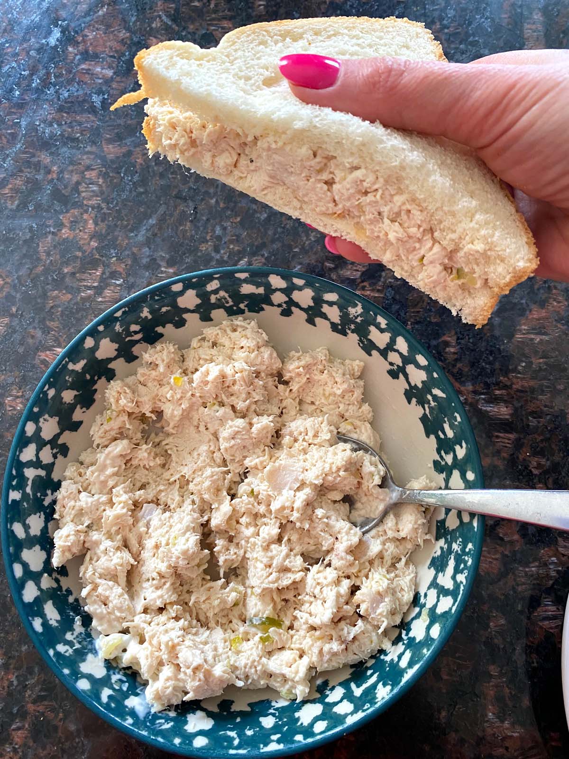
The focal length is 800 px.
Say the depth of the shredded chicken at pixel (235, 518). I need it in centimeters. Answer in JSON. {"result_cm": 25.8}
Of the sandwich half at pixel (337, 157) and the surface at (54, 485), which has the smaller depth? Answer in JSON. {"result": "sandwich half at pixel (337, 157)"}
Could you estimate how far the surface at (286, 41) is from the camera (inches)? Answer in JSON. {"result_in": 9.5}
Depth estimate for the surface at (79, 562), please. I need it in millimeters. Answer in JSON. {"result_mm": 262}
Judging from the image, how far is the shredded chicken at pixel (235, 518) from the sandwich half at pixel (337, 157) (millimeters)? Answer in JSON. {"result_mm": 117}
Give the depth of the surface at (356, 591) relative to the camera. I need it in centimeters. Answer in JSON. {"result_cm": 25.1}
